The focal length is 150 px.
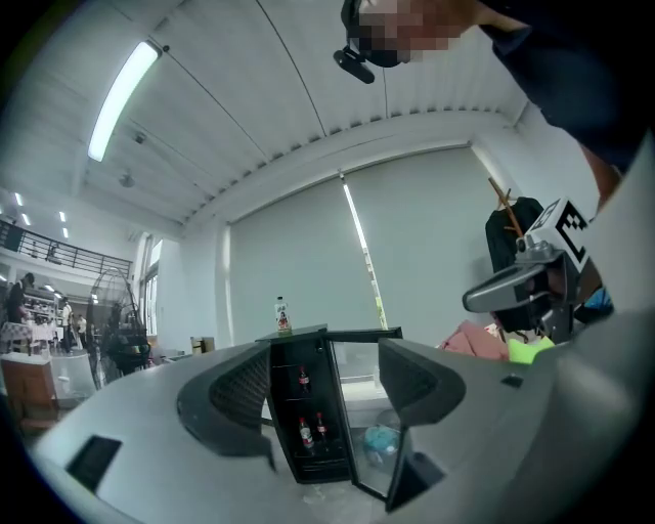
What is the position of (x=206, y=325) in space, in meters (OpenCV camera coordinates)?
(-1.677, 0.881, 1.716)

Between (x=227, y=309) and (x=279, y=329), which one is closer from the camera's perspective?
(x=279, y=329)

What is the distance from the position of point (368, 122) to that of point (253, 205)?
189.0 cm

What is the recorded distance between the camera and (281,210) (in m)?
1.958

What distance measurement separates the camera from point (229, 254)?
2.137 m

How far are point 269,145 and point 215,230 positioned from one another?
4.908ft

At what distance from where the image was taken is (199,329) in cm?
175.3

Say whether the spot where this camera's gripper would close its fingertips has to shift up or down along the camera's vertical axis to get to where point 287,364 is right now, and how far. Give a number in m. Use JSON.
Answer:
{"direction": "down", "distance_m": 0.545}

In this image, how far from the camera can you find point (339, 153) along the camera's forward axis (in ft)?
5.215

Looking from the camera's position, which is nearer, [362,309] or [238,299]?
[362,309]

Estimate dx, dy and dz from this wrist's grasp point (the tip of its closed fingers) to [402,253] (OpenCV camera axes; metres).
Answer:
(0.697, -0.139, 1.252)

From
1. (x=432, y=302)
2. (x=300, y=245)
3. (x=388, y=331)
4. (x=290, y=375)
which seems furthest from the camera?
(x=300, y=245)

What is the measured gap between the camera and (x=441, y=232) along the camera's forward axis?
127.6 centimetres

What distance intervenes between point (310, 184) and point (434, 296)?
1.863 metres

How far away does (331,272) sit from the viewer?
1.551 meters

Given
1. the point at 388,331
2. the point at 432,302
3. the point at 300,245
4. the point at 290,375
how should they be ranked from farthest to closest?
1. the point at 300,245
2. the point at 432,302
3. the point at 290,375
4. the point at 388,331

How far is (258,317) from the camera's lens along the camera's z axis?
1.730m

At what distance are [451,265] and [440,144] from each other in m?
1.506

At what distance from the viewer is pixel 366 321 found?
1.338 meters

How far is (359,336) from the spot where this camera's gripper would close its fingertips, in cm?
48.9

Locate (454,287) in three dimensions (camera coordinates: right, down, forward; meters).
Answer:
(1.149, 0.224, 1.153)

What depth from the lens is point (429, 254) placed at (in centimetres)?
128.1

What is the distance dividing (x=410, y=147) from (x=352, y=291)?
180.7cm

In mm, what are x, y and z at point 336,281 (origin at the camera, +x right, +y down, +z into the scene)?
(84, 194, 1512)

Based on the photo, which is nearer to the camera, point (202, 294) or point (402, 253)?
point (402, 253)

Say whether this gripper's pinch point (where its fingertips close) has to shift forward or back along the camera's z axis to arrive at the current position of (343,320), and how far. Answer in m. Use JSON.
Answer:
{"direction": "forward", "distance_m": 1.300}

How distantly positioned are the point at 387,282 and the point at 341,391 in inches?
38.45
